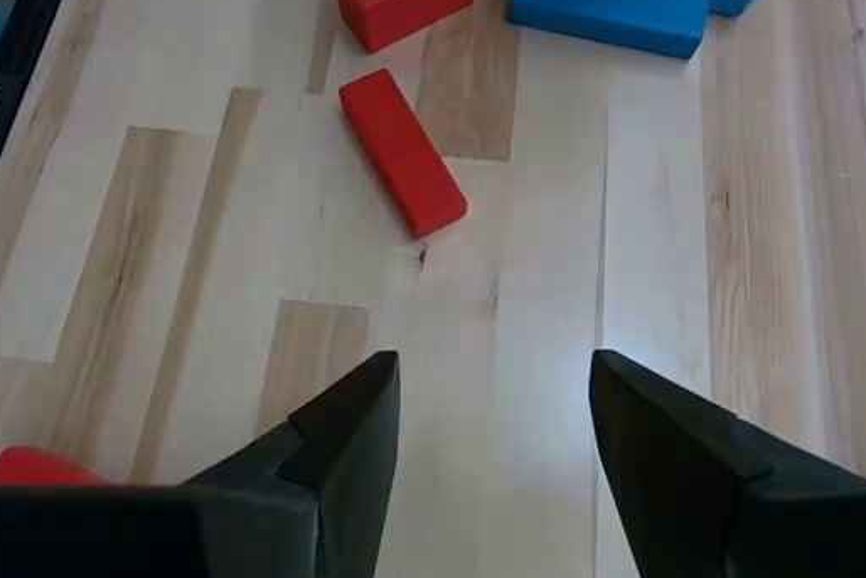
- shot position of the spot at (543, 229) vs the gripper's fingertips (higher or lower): Higher
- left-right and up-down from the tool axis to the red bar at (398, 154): Left by 2.9 centimeters; up by 2.6 centimeters
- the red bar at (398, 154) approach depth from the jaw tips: 13.8 centimeters
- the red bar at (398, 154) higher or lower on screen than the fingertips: Higher
